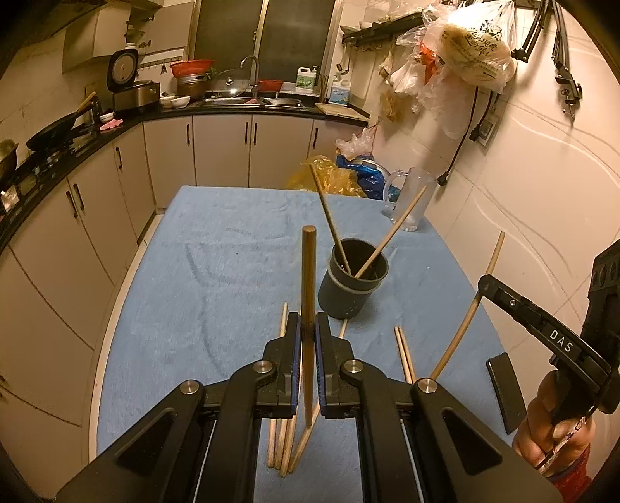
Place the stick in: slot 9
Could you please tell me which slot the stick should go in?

The stick should go in slot 9.

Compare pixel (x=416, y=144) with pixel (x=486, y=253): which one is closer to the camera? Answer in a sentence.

When pixel (x=416, y=144) and pixel (x=486, y=253) are compared by distance to the camera, the closer is pixel (x=486, y=253).

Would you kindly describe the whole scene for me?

This is a kitchen with pale cabinets, a dark countertop and a sink below a window at the back. In front is a table covered in blue, with thin wooden sticks, a dark cup and a clear pitcher on it. Black gripper jaws hold a stick upright in the foreground, and a person's hand holds another black device at the right.

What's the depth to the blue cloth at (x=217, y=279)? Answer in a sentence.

The camera is separated from the blue cloth at (x=217, y=279) by 0.365 m.

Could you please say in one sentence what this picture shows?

A gripper holds a wooden stick above a blue-covered table in a kitchen, with more sticks lying on the table and standing in a dark cup.

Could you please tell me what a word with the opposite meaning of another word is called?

An antonym.

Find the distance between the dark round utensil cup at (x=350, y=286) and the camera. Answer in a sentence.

Seen from the camera, the dark round utensil cup at (x=350, y=286) lies at a depth of 0.300 m.

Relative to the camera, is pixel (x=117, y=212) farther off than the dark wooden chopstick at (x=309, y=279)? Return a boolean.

true

